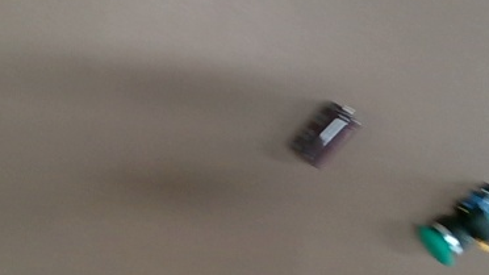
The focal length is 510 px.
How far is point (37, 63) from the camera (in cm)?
42.1
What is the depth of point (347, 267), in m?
0.462
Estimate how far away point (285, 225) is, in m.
0.452
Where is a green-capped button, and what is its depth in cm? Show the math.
Position in the image: (462, 226)
Endpoints: (456, 204), (487, 250)
Apparent span = sqrt((487 - 456)^2 + (250 - 204)^2) = 55 px
Physical span ≈ 4.6 cm
Depth = focal length * physical span / apparent span = 510 * 4.6 / 55 = 42.7 cm
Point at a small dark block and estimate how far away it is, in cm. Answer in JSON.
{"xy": [324, 134], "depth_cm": 42.0}
